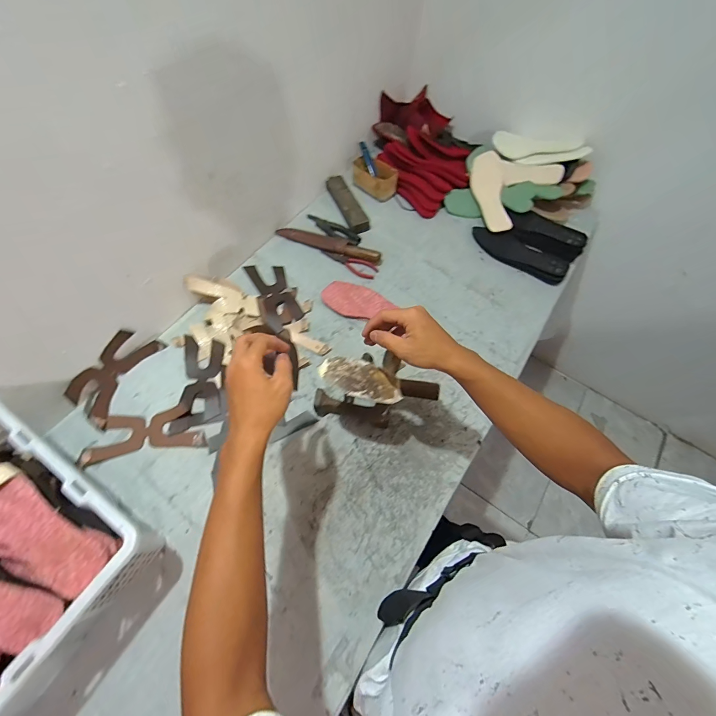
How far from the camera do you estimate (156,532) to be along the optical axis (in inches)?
22.52

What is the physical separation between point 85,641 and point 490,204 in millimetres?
1202

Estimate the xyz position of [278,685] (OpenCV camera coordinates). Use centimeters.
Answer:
(-11.3, 46.5, 48.8)

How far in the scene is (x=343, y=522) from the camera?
0.602 m

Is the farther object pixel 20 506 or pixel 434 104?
pixel 434 104

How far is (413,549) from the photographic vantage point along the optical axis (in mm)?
582

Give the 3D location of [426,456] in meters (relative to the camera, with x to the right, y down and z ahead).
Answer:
(0.129, 0.187, 0.649)

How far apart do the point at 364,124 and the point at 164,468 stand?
97.6 centimetres

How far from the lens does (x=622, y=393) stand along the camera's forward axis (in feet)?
4.701

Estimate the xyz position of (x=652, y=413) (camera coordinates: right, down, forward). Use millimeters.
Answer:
(1193, 223, 1390)

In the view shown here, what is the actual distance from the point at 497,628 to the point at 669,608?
4.27 inches

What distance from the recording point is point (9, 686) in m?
0.371

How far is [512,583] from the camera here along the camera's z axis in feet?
0.929

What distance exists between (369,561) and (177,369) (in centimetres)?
52.1

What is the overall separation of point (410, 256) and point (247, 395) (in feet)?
2.109

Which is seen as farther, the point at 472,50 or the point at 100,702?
the point at 472,50

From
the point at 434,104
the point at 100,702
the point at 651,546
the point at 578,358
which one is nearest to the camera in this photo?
the point at 651,546

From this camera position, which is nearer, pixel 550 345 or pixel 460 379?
pixel 460 379

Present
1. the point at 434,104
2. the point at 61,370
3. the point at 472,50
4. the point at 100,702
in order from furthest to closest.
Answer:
the point at 434,104 → the point at 472,50 → the point at 61,370 → the point at 100,702

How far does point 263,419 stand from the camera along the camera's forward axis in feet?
1.209

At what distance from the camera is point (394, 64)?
41.19 inches

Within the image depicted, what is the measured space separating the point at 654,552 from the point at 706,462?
160.6 centimetres

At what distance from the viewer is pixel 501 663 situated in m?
0.224
